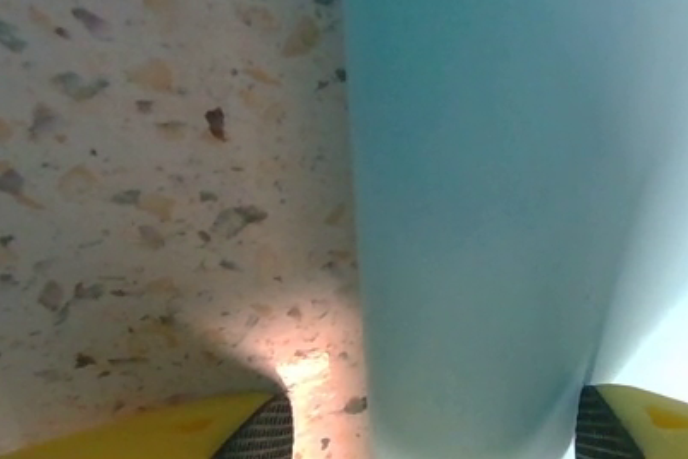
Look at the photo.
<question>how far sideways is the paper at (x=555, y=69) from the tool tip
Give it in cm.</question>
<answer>1.4 right</answer>
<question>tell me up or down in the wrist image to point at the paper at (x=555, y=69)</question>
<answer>up</answer>
